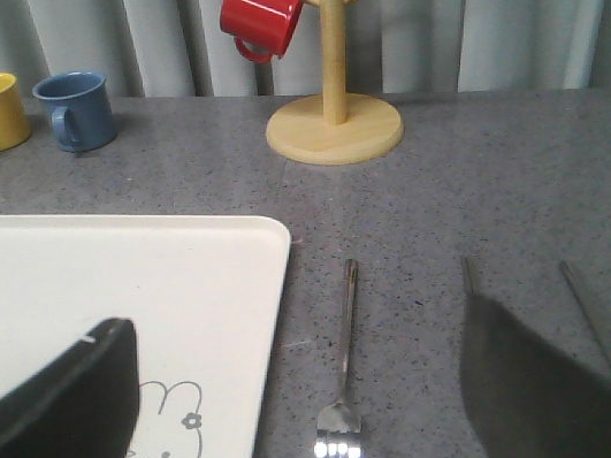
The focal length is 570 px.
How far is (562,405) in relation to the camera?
8.2cm

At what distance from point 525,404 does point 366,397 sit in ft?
0.860

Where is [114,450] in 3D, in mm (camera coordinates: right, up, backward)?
(-34, -40, -104)

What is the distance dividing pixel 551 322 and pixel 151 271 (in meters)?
0.288

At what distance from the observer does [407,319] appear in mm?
391

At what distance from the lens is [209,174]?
555 mm

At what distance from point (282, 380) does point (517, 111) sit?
0.421 meters

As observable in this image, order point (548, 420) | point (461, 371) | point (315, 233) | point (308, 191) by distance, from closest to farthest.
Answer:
point (548, 420) < point (461, 371) < point (315, 233) < point (308, 191)

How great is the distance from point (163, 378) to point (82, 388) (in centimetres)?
28.5

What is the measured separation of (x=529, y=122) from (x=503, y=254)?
225 mm

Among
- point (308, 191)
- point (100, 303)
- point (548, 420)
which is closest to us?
point (548, 420)

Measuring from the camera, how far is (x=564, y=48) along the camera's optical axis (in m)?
0.640

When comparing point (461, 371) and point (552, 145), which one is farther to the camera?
point (552, 145)

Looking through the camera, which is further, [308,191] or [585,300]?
[308,191]

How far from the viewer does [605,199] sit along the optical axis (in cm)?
48.3

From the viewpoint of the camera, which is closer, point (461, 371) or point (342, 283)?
point (461, 371)

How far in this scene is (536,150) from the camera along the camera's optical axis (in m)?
0.554

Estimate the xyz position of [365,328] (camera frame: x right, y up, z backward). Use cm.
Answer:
(4.0, -6.7, -38.7)

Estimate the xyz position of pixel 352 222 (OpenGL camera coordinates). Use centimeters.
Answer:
(4.0, 0.5, -47.9)

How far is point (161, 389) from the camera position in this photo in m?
0.355

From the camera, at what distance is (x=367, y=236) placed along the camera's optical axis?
1.519 ft

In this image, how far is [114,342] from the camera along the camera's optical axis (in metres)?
0.102

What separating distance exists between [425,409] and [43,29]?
2.067ft
